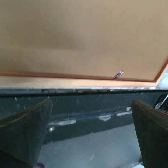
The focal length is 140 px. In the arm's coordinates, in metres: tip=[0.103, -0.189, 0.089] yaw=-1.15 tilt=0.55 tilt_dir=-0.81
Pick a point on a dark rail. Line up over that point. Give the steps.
Dark rail: at (20, 96)
Going straight down, the gripper lands at: (69, 71)
Offset right in the image ~ -0.073 m
Offset up in the image ~ -0.026 m
Image right, in the arm's axes = (cos(yaw), sin(yaw)) = (cos(-1.15), sin(-1.15)) = (0.408, -0.913)
Image up, in the arm's axes = (-sin(yaw), cos(yaw)) = (0.913, 0.408)
Move = offset right * image right + offset up * image up = -0.073 * (0.408, -0.913) + (-0.026) * (0.913, 0.408) = (-0.054, 0.056) m
Goal = tip + move = (0.103, -0.189) + (-0.054, 0.056) = (0.049, -0.133) m
Length of the move = sqrt((-0.054)**2 + 0.056**2) = 0.078 m
Lined up before moving (within 0.02 m)? 0.078 >= 0.02, so no
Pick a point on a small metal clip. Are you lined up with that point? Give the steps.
Small metal clip: at (117, 74)
Going straight down, the gripper lands at: (69, 71)
Offset right in the image ~ 0.087 m
Offset up in the image ~ -0.036 m
Image right, in the arm's axes = (cos(yaw), sin(yaw)) = (cos(-1.15), sin(-1.15)) = (0.408, -0.913)
Image up, in the arm's axes = (-sin(yaw), cos(yaw)) = (0.913, 0.408)
Move = offset right * image right + offset up * image up = 0.087 * (0.408, -0.913) + (-0.036) * (0.913, 0.408) = (0.003, -0.094) m
Goal = tip + move = (0.103, -0.189) + (0.003, -0.094) = (0.106, -0.283) m
Length of the move = sqrt(0.003**2 + (-0.094)**2) = 0.094 m
Lined up (within 0.02 m)? 0.094 >= 0.02, so no
